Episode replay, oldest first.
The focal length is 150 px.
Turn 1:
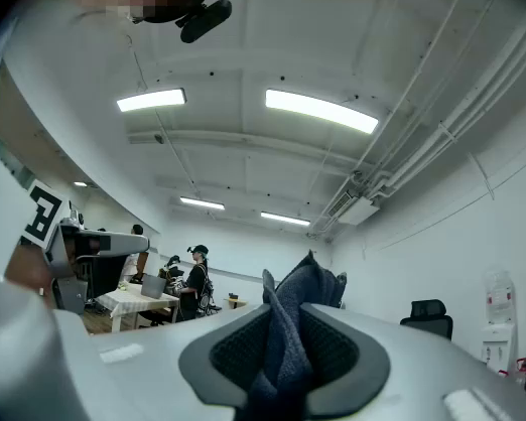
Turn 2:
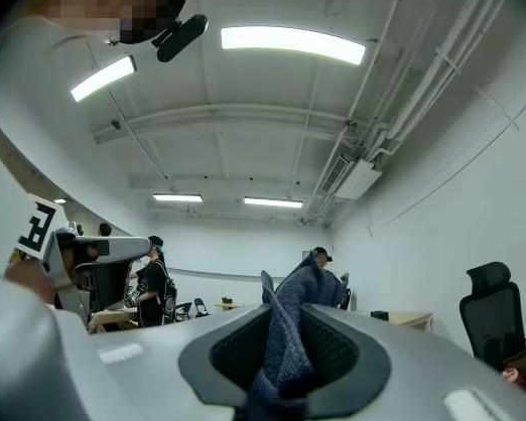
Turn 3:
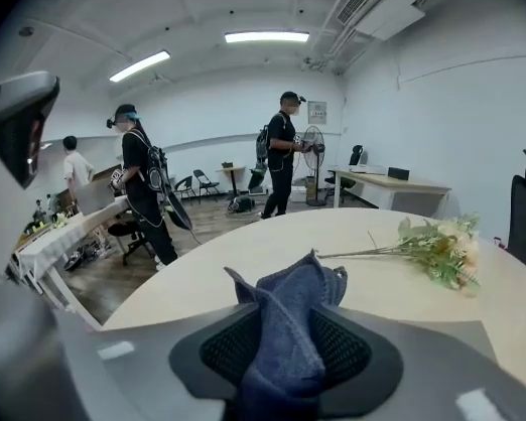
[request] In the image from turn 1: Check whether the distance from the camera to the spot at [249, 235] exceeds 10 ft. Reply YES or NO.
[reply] YES
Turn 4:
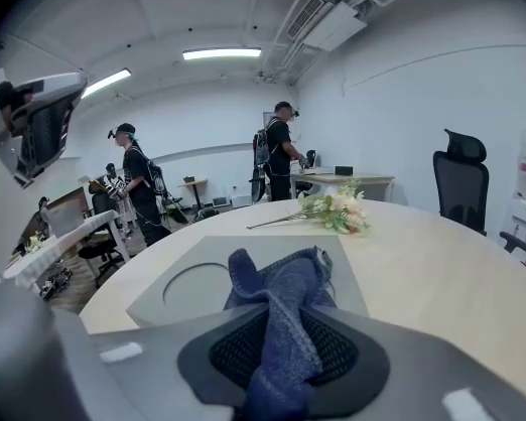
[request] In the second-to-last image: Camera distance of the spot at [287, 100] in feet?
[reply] 5.1
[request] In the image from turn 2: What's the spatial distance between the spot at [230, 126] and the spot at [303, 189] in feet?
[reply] 7.1
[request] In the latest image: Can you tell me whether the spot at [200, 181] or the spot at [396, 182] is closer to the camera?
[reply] spot at [396, 182]
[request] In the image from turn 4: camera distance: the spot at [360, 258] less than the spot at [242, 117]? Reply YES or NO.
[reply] YES
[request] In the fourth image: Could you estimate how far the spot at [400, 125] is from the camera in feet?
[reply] 4.2
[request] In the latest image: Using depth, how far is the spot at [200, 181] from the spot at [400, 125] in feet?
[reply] 12.9
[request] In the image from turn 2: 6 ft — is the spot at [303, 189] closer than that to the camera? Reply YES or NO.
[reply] NO
